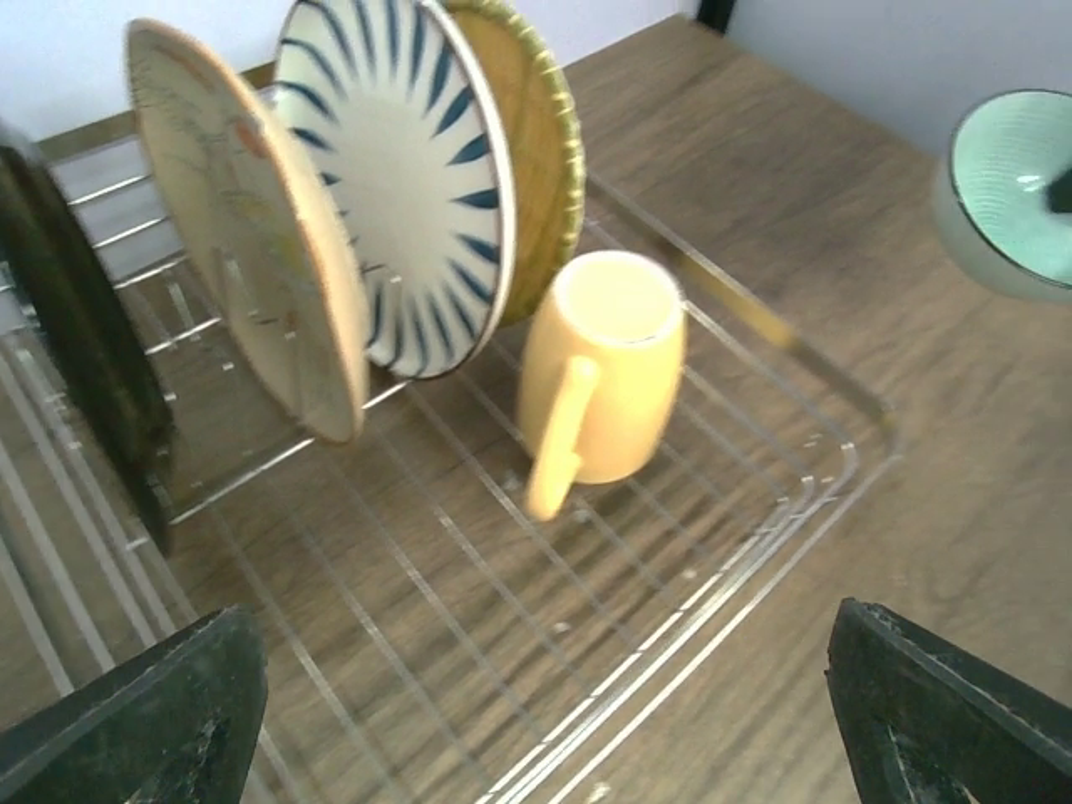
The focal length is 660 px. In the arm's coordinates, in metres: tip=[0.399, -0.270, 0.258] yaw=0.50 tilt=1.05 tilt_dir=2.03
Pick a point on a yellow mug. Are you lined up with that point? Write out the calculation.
Yellow mug: pixel (605, 347)
Spot straight below the gripper: (509, 793)
Error right in the picture: about 0.033 m
Error up in the picture: about 0.150 m
Picture right, in the arm's axes = (cos(yaw), sin(yaw)) = (cos(0.50), sin(0.50)) = (0.878, 0.479)
Picture up, in the arm's axes = (-sin(yaw), cos(yaw)) = (-0.479, 0.878)
Move = error right * picture right + error up * picture up = 0.033 * (0.878, 0.479) + 0.150 * (-0.479, 0.878) = (-0.043, 0.148) m
New position = tip + move = (0.399, -0.270) + (-0.043, 0.148) = (0.356, -0.122) m
Length of the move = sqrt((-0.043)^2 + 0.148^2) = 0.154 m
Lined up (within 0.02 m)? 0.154 >= 0.02, so no
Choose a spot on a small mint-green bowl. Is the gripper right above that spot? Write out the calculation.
Small mint-green bowl: pixel (1010, 146)
Spot straight below the gripper: (509, 793)
Error right in the picture: about 0.245 m
Error up in the picture: about 0.272 m
Picture right, in the arm's axes = (cos(yaw), sin(yaw)) = (cos(0.50), sin(0.50)) = (0.878, 0.479)
Picture up, in the arm's axes = (-sin(yaw), cos(yaw)) = (-0.479, 0.878)
Move = error right * picture right + error up * picture up = 0.245 * (0.878, 0.479) + 0.272 * (-0.479, 0.878) = (0.085, 0.356) m
New position = tip + move = (0.399, -0.270) + (0.085, 0.356) = (0.484, 0.086) m
Length of the move = sqrt(0.085^2 + 0.356^2) = 0.366 m
Lined up (within 0.02 m)? 0.366 >= 0.02, so no
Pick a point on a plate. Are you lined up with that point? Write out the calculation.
Plate: pixel (381, 87)
Spot straight below the gripper: (509, 793)
Error right in the picture: about -0.073 m
Error up in the picture: about 0.286 m
Picture right, in the arm's axes = (cos(yaw), sin(yaw)) = (cos(0.50), sin(0.50)) = (0.878, 0.479)
Picture up, in the arm's axes = (-sin(yaw), cos(yaw)) = (-0.479, 0.878)
Move = error right * picture right + error up * picture up = -0.073 * (0.878, 0.479) + 0.286 * (-0.479, 0.878) = (-0.201, 0.216) m
New position = tip + move = (0.399, -0.270) + (-0.201, 0.216) = (0.198, -0.054) m
Length of the move = sqrt((-0.201)^2 + 0.216^2) = 0.295 m
Lined up (within 0.02 m)? 0.295 >= 0.02, so no
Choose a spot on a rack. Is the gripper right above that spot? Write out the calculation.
Rack: pixel (466, 652)
Spot straight below the gripper: (509, 793)
Error right in the picture: about -0.022 m
Error up in the picture: about 0.061 m
Picture right, in the arm's axes = (cos(yaw), sin(yaw)) = (cos(0.50), sin(0.50)) = (0.878, 0.479)
Picture up, in the arm's axes = (-sin(yaw), cos(yaw)) = (-0.479, 0.878)
Move = error right * picture right + error up * picture up = -0.022 * (0.878, 0.479) + 0.061 * (-0.479, 0.878) = (-0.049, 0.043) m
New position = tip + move = (0.399, -0.270) + (-0.049, 0.043) = (0.350, -0.227) m
Length of the move = sqrt((-0.049)^2 + 0.043^2) = 0.065 m
Lined up (within 0.02 m)? 0.065 >= 0.02, so no
